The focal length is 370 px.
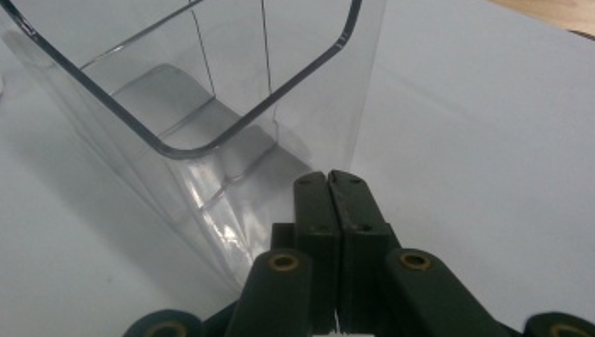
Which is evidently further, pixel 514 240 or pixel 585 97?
pixel 585 97

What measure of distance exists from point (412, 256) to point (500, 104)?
14.3 centimetres

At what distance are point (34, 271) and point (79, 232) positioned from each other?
0.067ft

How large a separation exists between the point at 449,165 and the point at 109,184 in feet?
0.488

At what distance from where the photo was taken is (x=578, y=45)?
20.7cm

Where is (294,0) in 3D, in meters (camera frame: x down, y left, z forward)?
(-0.106, 0.002, 0.237)

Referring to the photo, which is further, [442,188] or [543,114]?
[543,114]

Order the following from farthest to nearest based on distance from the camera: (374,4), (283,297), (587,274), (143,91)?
1. (374,4)
2. (143,91)
3. (587,274)
4. (283,297)

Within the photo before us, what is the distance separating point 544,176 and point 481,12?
11.6 centimetres

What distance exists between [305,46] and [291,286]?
176 mm

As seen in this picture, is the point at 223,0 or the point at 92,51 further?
the point at 223,0

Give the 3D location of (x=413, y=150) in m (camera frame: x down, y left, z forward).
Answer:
(-0.008, -0.052, 0.167)

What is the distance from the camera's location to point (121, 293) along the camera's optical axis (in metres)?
0.133

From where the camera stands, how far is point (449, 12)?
0.225 metres

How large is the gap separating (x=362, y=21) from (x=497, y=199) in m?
0.127

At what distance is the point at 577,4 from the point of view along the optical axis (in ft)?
0.853

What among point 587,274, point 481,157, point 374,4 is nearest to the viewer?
point 587,274

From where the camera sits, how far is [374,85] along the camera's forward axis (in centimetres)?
19.0

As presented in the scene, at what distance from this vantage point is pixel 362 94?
0.187m

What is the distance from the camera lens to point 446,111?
0.180m

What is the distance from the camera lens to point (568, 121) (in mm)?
176

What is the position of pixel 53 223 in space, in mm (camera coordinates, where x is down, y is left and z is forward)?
(23, 100, 149)

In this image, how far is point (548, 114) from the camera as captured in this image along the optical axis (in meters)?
0.178
